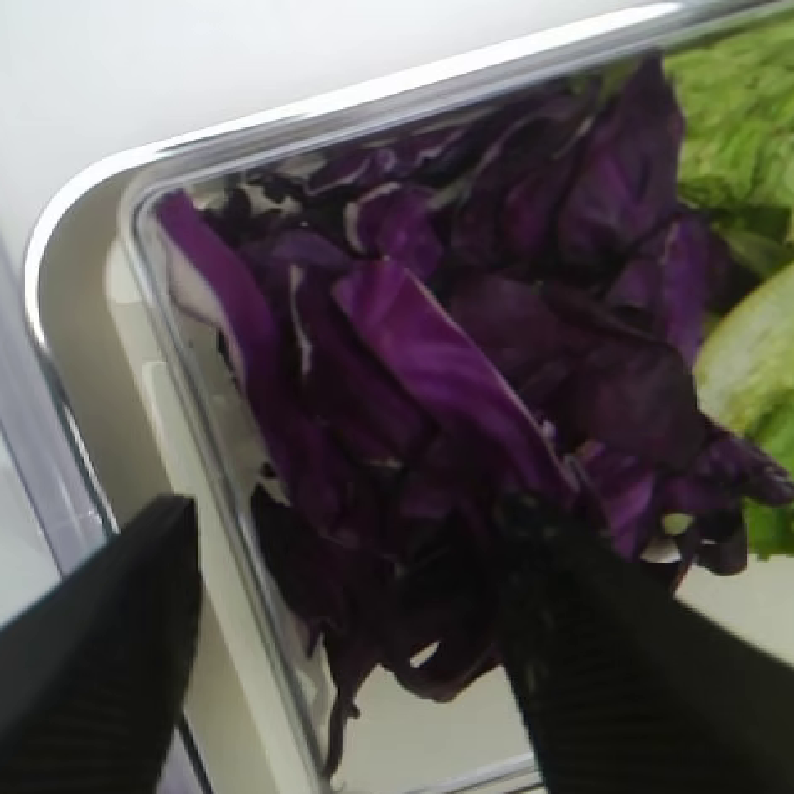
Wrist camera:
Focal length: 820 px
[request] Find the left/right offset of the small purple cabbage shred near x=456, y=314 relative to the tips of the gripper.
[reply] 2 cm to the right.
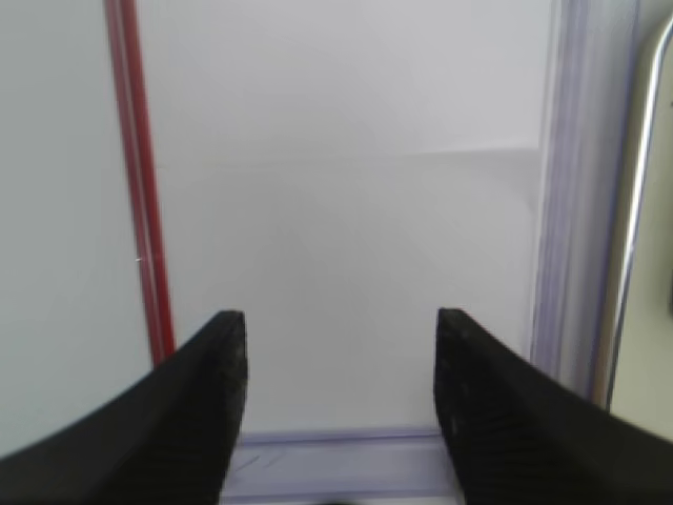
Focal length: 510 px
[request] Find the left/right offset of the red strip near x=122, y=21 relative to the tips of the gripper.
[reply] 8 cm to the left.
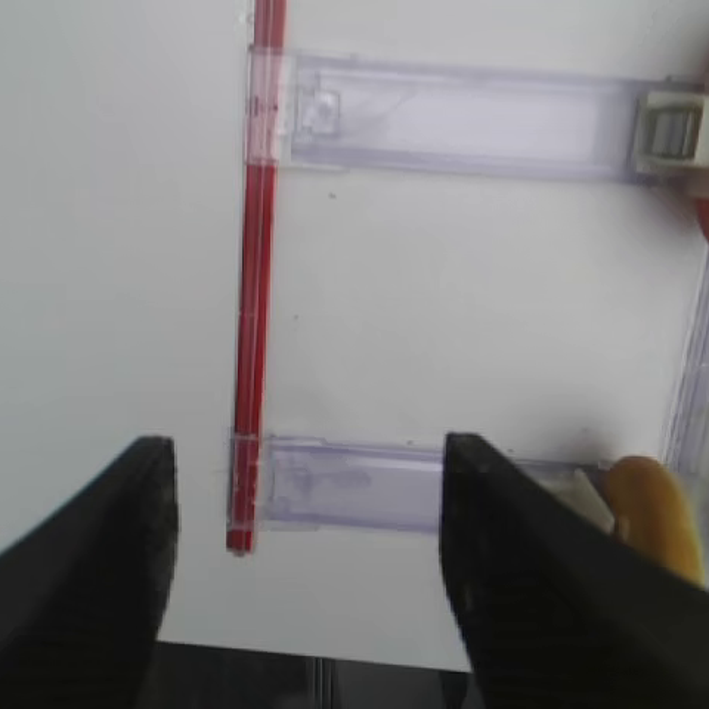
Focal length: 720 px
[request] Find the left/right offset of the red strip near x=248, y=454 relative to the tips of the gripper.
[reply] 2 cm to the left.
